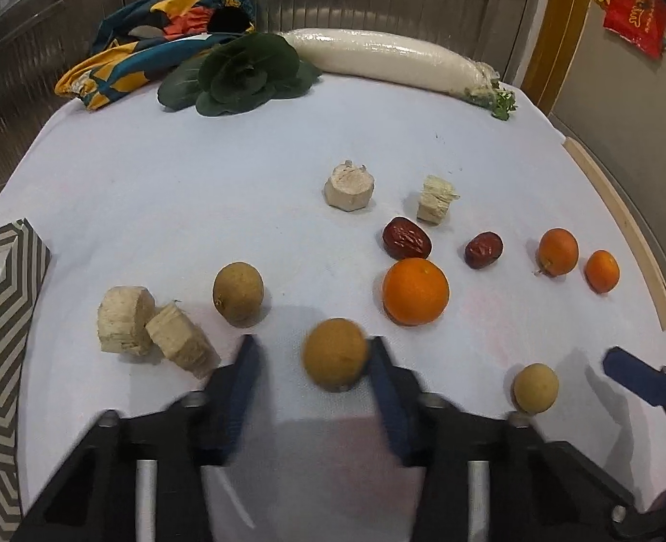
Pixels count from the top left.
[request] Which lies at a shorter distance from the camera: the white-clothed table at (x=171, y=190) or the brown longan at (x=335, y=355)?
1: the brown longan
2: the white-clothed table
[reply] 1
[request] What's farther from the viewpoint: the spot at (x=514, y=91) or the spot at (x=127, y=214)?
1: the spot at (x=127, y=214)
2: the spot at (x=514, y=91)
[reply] 2
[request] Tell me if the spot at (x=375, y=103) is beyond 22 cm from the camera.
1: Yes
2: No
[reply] 1
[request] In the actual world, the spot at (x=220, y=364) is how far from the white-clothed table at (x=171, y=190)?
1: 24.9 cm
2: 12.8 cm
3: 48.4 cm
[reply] 2
